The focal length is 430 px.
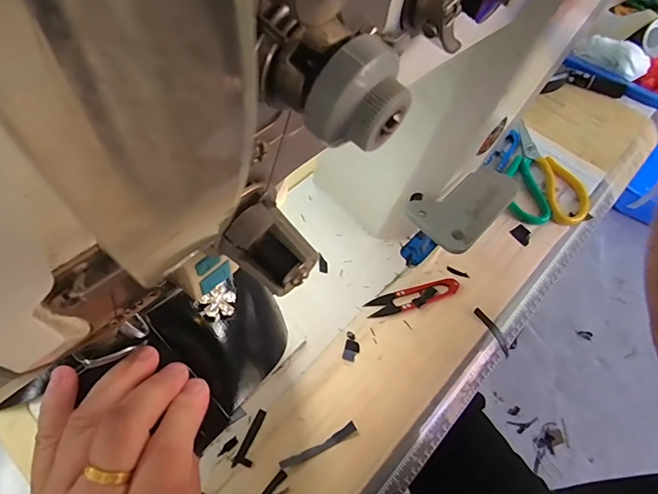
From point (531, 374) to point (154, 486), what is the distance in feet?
4.02

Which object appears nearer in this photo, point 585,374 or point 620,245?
point 585,374

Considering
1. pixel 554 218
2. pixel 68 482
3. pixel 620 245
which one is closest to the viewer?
pixel 68 482

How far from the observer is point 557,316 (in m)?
1.33

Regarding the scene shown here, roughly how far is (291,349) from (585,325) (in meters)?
1.21

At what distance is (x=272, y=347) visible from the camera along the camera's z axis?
27.5 cm

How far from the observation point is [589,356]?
4.061ft

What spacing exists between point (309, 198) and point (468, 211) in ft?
0.60

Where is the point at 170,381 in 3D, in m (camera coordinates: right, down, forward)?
(-0.079, 0.067, 0.215)

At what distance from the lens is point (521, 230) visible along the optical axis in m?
0.52

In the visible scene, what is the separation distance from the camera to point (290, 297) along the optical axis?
0.44 metres

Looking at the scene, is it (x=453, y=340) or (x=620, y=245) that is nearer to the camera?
(x=453, y=340)

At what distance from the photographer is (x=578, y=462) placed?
107.1 centimetres

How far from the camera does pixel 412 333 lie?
445mm

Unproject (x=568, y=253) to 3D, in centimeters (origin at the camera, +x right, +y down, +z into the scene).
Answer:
(28.6, 0.8, 51.7)

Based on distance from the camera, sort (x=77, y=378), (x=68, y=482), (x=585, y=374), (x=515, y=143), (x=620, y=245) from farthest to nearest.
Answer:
(x=620, y=245) → (x=585, y=374) → (x=515, y=143) → (x=77, y=378) → (x=68, y=482)

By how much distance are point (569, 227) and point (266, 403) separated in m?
0.40

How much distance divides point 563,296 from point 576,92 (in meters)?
0.89

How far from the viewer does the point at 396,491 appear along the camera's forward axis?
1.257 feet

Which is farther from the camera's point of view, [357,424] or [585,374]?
[585,374]

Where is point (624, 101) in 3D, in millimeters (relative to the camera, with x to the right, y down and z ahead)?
(437, -215, 639)

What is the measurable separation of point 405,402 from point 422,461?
54mm

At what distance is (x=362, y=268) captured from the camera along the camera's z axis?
477mm
